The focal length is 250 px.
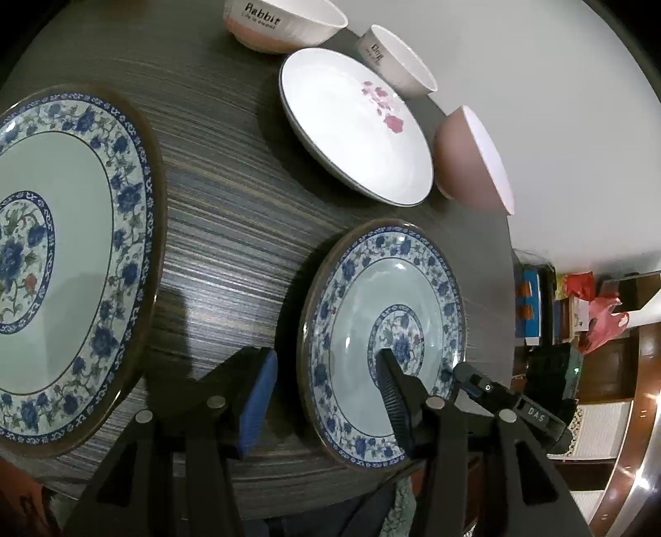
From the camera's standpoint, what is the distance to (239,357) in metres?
0.127

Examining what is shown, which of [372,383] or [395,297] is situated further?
[395,297]

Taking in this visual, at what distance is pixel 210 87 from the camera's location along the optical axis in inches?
5.11

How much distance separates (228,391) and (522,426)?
102 mm

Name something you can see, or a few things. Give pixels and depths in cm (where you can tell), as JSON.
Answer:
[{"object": "smaller plate", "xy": [383, 335], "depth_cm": 19.3}, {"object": "pink bowl", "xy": [474, 161], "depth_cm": 20.8}, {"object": "small white bowl", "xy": [396, 62]}, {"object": "large plate", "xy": [62, 256]}]

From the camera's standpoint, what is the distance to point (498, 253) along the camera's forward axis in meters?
0.417

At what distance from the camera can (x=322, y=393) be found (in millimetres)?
145

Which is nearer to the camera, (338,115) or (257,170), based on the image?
(257,170)

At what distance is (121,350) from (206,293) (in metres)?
0.055

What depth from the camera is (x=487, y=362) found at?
335 mm

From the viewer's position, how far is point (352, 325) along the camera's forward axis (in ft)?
0.573

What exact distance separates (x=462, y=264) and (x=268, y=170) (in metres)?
0.265

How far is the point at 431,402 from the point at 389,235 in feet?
0.469

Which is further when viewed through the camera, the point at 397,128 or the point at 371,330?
the point at 397,128

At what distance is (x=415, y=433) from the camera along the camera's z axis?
6.4cm

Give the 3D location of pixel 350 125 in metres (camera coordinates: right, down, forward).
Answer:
(0.022, -0.146, 0.203)

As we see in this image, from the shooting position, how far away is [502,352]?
1.291 ft

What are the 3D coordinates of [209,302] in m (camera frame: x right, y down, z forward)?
(-0.061, 0.010, 0.123)
